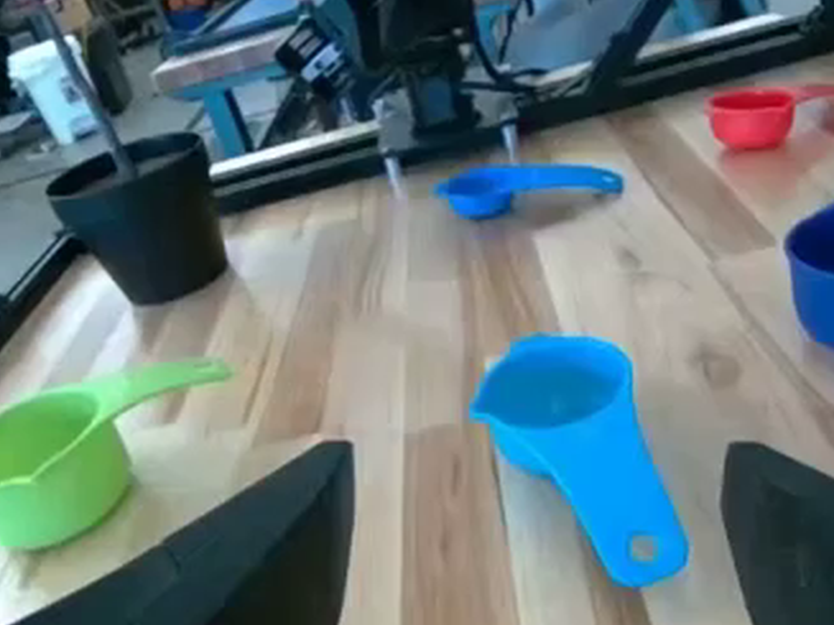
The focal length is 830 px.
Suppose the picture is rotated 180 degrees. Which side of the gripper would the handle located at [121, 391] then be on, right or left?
right

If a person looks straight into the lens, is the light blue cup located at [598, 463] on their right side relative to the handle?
no

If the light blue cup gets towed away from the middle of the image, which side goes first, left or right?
right

